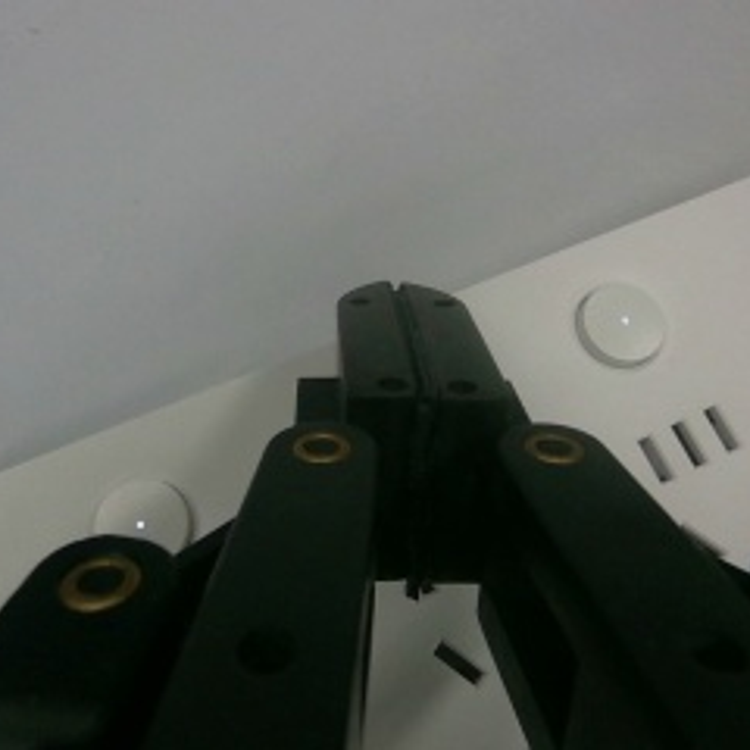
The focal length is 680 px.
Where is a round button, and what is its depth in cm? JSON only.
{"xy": [620, 320], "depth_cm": 11.5}
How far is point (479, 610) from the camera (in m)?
0.092
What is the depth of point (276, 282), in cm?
15.1
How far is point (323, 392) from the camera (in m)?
0.094
